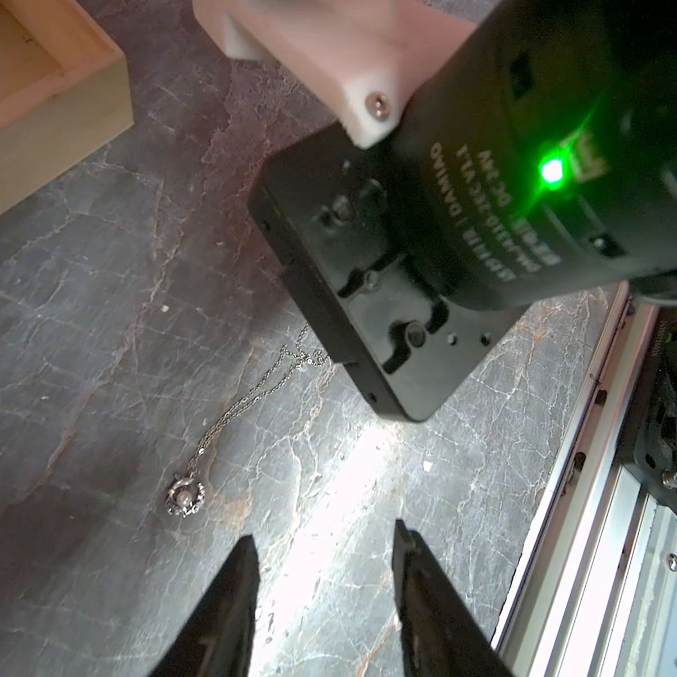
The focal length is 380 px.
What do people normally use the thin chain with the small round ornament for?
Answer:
It is normally worn around the neck as jewelry.
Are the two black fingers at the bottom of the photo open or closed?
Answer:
Open, spread apart
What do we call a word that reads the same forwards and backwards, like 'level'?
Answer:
A word that reads the same in both directions is called a palindrome.
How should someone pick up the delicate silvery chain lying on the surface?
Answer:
Lift it gently, without tugging or tangling
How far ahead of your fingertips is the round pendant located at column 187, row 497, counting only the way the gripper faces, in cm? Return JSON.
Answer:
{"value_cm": 5}
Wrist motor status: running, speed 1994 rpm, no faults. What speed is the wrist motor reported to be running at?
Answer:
The wrist motor is reported to be running at 1994 rpm.
